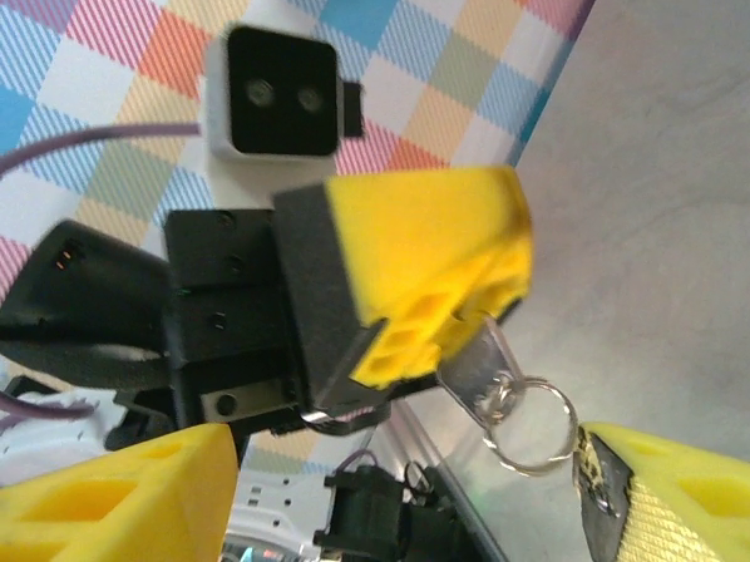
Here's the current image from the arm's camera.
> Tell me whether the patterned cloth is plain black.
No, the cloth has a multicoloured checked pattern.
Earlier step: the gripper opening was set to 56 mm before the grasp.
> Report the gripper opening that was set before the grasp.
56 mm
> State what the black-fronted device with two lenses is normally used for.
Capturing images
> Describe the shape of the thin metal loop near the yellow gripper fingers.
It is a round ring.
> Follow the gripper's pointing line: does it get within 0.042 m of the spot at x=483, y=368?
yep
